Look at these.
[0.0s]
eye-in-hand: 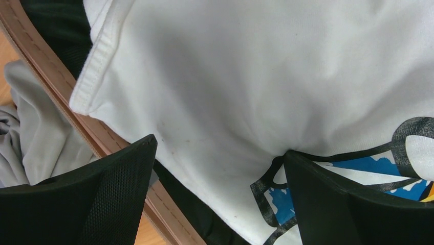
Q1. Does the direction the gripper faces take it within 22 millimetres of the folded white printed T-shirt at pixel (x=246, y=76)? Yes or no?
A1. No.

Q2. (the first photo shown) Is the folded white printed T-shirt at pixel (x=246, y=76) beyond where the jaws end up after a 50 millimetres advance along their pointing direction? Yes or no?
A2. No.

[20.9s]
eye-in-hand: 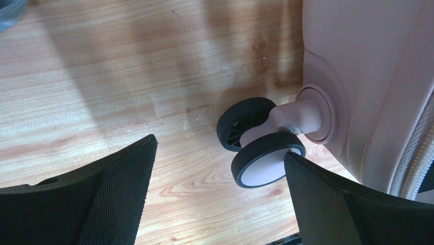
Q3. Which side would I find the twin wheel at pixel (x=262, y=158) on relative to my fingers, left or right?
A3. Right.

